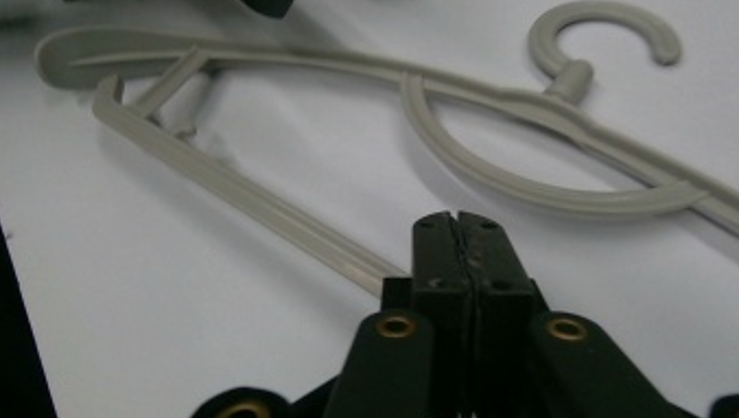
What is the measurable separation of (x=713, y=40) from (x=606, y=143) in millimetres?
86

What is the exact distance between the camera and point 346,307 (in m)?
0.160

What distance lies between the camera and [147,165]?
21.2cm

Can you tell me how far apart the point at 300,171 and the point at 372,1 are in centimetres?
11.9

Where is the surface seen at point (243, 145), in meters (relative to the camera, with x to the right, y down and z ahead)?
(-0.054, -0.027, 0.211)

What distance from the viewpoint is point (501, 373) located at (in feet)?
0.248

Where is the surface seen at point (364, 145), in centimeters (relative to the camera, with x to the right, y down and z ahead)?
(-0.2, -2.6, 20.0)

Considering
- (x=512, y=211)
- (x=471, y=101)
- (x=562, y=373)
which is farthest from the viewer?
(x=471, y=101)

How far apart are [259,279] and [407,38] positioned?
0.139 meters

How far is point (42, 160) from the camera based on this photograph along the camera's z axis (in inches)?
8.81

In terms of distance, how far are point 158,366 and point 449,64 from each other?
0.559 ft

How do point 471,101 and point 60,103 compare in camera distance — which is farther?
point 60,103

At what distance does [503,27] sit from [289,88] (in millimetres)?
108

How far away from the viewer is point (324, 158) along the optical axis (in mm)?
199

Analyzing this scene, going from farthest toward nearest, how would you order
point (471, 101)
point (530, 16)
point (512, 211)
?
1. point (530, 16)
2. point (471, 101)
3. point (512, 211)

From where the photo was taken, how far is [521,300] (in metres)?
0.074

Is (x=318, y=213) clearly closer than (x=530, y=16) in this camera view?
Yes

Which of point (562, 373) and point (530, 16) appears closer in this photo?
point (562, 373)

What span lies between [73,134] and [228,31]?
0.299 ft

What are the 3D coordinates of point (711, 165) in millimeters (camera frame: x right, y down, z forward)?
(128, -16, 168)

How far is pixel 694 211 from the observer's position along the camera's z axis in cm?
15.8

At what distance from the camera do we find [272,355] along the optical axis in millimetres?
155

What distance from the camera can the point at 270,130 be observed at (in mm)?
213
